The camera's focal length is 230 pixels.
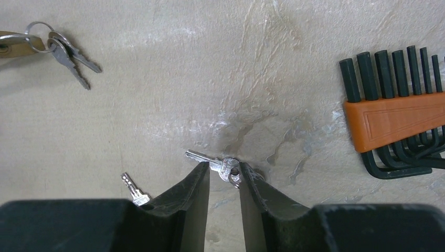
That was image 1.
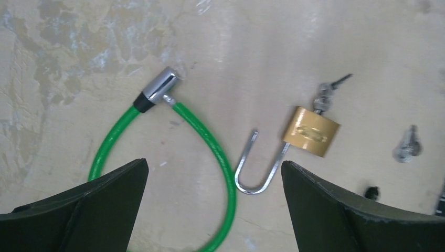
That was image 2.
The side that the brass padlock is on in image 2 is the right.
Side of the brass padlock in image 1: left.
